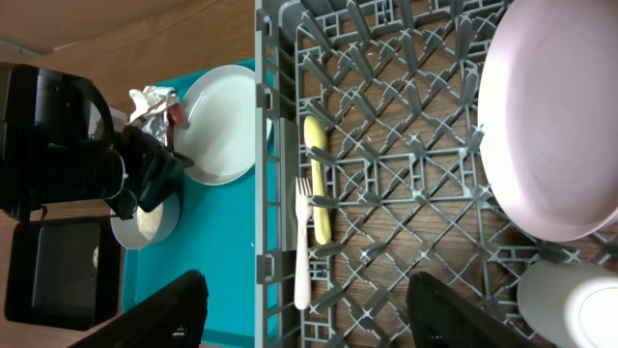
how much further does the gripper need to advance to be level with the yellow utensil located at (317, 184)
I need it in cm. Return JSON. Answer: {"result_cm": 26.9}
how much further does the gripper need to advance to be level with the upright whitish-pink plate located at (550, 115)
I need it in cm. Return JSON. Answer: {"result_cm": 16.6}
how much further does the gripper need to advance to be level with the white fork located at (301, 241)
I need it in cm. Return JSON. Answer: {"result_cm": 24.0}
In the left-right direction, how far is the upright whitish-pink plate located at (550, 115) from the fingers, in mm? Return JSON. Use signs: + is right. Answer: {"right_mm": 188}
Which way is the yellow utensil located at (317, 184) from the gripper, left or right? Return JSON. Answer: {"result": "right"}
